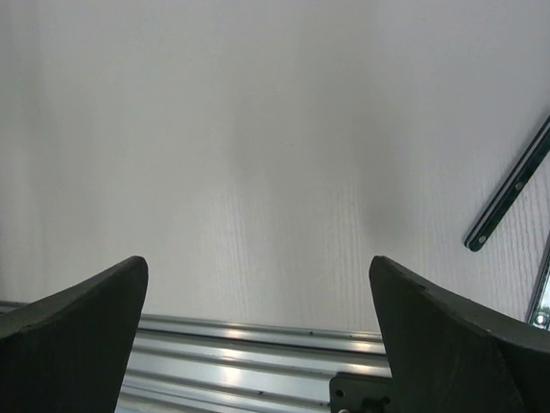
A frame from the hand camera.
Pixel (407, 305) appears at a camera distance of one hundred thirteen millimetres.
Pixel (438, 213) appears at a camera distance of three hundred four millimetres.
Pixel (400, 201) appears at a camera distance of three hundred fourteen millimetres.
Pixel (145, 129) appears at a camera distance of four hundred fifteen millimetres.
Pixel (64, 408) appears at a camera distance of eighty-six millimetres.
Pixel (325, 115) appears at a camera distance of three hundred thirty-four millimetres.
